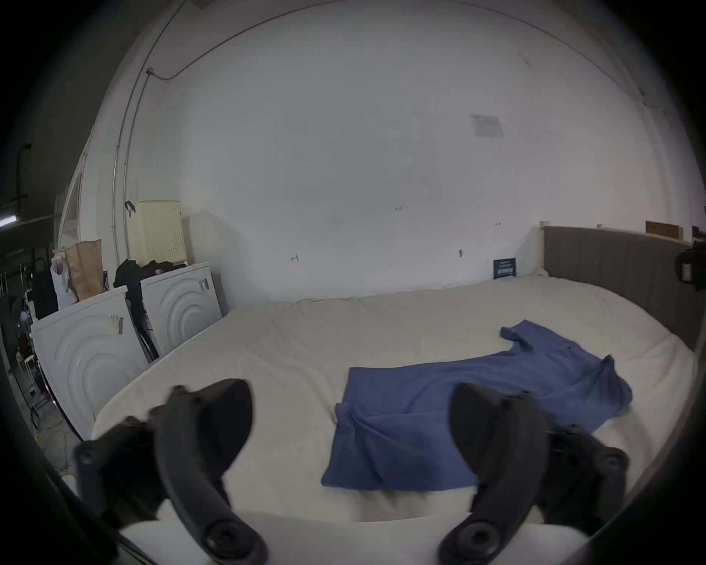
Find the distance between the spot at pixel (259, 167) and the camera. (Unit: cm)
About 111.0 cm
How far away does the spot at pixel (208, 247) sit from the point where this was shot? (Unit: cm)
About 128.6 cm
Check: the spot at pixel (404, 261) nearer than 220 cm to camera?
Yes
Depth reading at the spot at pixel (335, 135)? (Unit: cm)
About 101.5 cm
